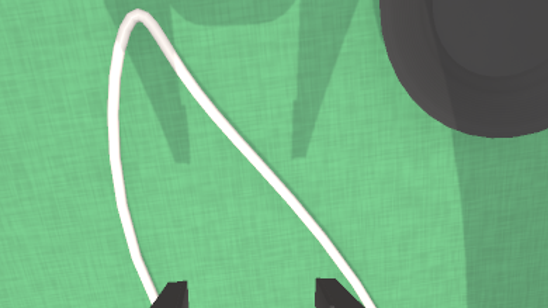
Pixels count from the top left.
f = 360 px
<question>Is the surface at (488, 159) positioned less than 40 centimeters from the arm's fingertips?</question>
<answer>yes</answer>
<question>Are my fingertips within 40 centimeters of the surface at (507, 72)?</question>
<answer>yes</answer>
